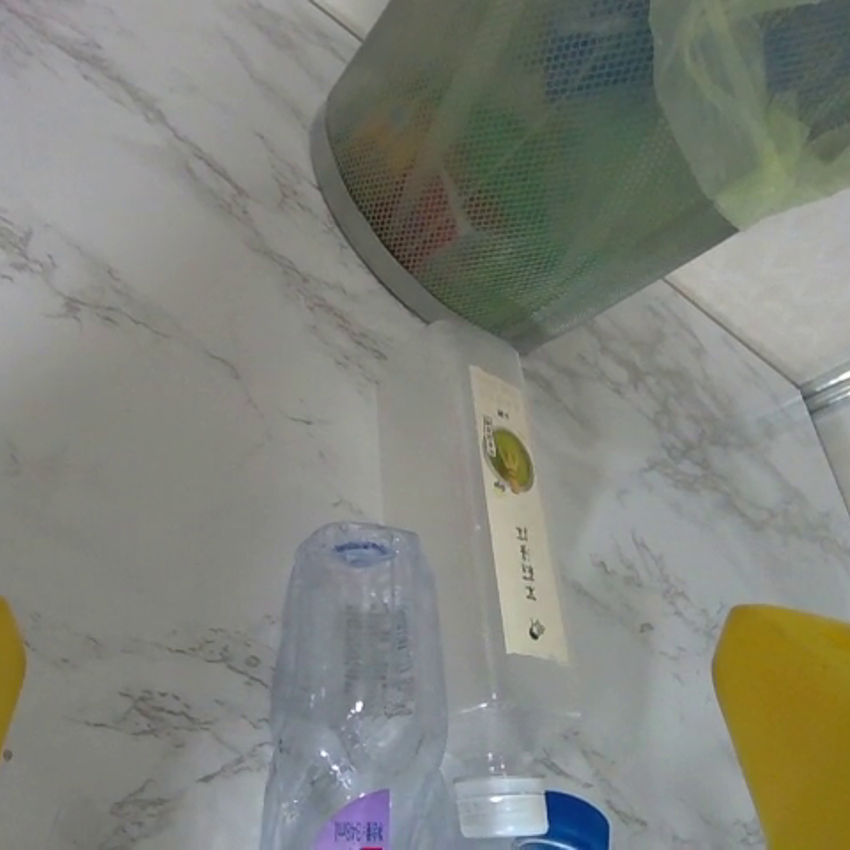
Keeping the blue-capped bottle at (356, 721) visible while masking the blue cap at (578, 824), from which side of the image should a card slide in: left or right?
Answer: right
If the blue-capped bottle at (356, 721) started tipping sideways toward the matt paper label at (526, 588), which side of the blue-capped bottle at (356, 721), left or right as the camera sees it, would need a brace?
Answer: right
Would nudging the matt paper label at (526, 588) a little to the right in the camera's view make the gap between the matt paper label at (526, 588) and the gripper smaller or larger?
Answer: larger
